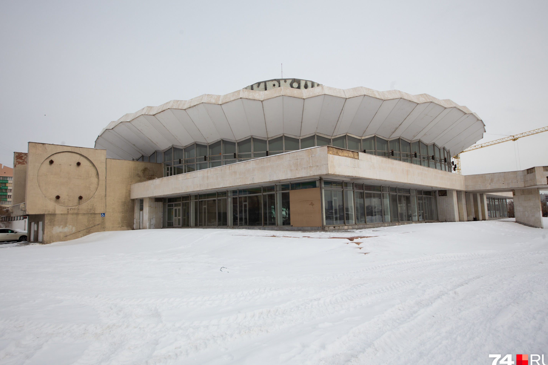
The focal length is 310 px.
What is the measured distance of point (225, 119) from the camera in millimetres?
23468

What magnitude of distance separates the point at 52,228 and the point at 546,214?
105223 mm

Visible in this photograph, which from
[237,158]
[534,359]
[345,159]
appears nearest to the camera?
[534,359]

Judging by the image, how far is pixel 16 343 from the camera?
426cm

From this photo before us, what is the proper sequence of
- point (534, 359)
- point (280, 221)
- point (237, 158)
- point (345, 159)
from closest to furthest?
point (534, 359) < point (345, 159) < point (280, 221) < point (237, 158)

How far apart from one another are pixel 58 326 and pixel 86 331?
2.13ft

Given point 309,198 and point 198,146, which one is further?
point 198,146

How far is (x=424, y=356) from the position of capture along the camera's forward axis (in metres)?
3.57

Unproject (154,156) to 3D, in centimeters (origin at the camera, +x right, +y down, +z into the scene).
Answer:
(-1242, -274, 3165)

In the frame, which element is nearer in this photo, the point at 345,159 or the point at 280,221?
the point at 345,159

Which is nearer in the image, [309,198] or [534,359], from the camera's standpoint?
[534,359]

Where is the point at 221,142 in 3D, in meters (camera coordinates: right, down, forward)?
(-4.38, -3.36, 25.68)

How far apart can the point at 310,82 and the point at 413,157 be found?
38.6 feet

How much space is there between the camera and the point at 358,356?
362 cm

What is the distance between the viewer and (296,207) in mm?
19022

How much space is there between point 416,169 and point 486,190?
34.2ft

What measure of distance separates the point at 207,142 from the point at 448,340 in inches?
962

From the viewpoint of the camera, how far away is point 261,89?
2891 cm

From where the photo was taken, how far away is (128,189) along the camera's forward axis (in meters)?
29.6

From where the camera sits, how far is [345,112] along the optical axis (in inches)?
877

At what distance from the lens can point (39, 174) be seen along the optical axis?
2483cm

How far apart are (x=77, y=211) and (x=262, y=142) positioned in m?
17.1

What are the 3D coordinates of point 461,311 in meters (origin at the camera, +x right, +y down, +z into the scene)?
(2.98, 2.05, 4.94)
